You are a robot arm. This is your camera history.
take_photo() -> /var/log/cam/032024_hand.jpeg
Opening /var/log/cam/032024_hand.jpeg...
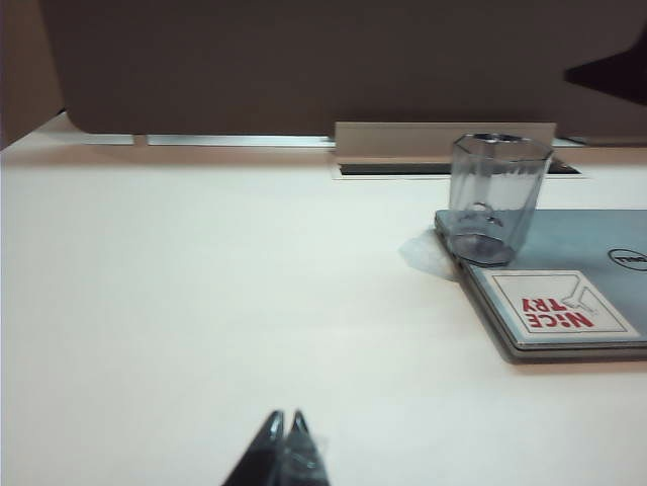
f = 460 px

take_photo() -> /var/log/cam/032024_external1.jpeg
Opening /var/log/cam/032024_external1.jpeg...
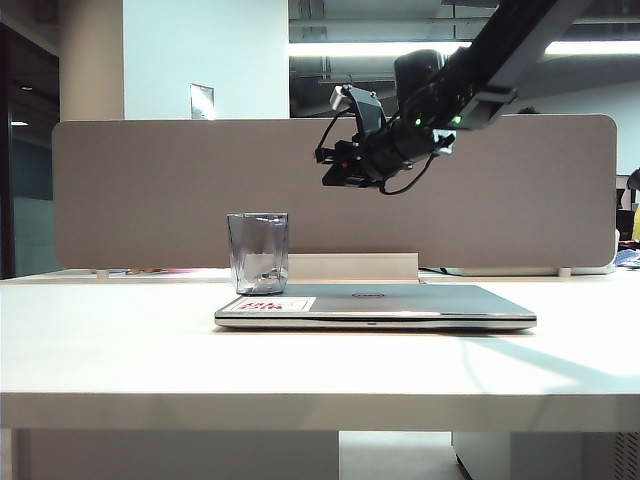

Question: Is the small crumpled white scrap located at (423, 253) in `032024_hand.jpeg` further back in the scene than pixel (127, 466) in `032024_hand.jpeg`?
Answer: Yes.

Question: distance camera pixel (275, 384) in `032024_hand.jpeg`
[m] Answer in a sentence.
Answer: Pixel (275, 384) in `032024_hand.jpeg` sits about 0.317 m away.

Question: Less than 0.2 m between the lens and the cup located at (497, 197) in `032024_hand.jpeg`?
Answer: No.

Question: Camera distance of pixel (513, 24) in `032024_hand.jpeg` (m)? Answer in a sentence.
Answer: It's 0.701 m away.

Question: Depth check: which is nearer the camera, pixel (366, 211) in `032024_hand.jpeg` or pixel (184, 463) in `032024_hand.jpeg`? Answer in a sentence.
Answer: It looks like pixel (184, 463) in `032024_hand.jpeg` is nearer.

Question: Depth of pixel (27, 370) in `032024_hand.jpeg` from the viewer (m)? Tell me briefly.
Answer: Looks like 0.321 m.

